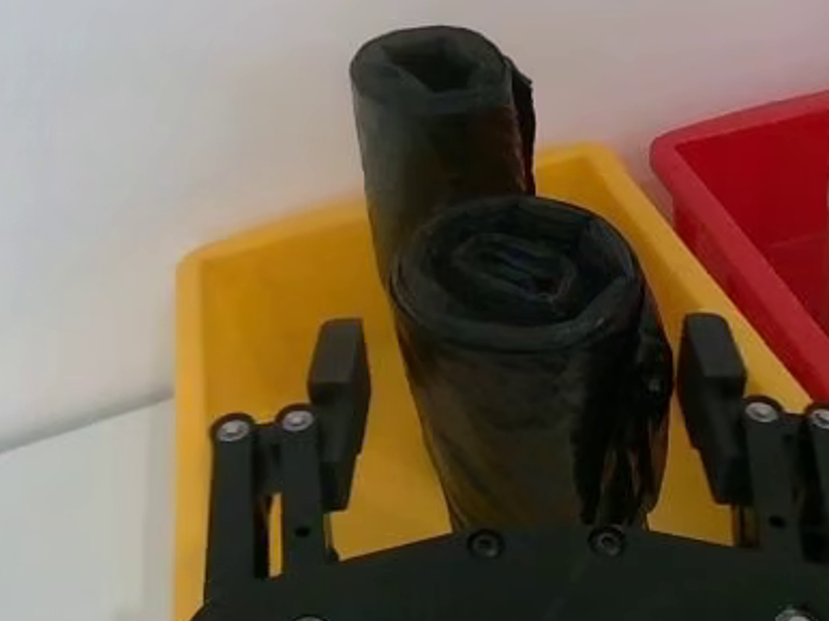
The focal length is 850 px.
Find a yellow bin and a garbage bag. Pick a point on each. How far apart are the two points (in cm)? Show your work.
Yellow bin: at (255, 294), depth ≈ 33.7 cm
Garbage bag: at (536, 354), depth ≈ 14.4 cm
Offset across the image ≈ 10.4 cm
Depth offset = 33.7 - 14.4 = 19.3 cm
Distance = √(offset across the image² + depth offset²) = √(10.4² + 19.3²) = 21.9 cm
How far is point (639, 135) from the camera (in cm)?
38.8
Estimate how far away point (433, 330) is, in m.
0.144
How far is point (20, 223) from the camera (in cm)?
30.6
